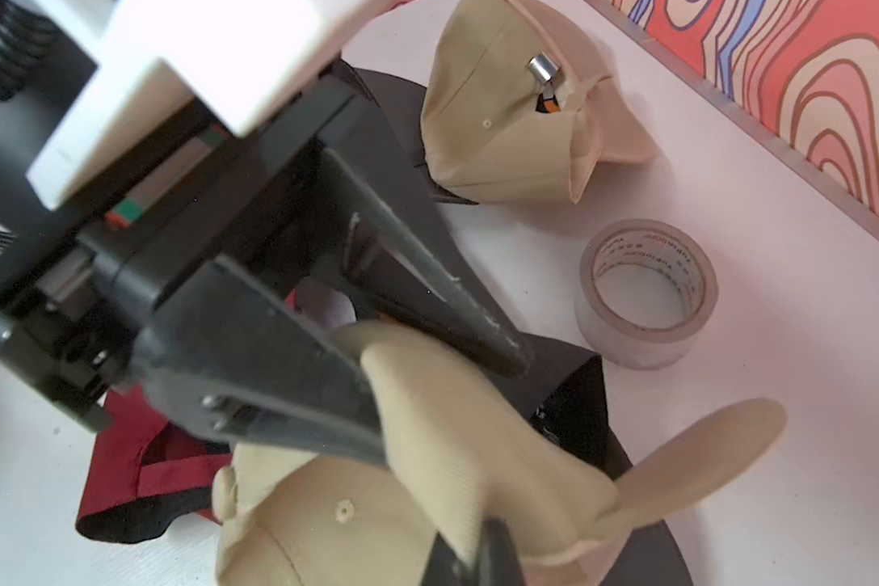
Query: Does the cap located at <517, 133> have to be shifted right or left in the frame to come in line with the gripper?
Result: left
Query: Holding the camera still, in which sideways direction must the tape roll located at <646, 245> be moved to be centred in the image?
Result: left
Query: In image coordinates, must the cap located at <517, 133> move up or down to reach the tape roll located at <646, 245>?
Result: down
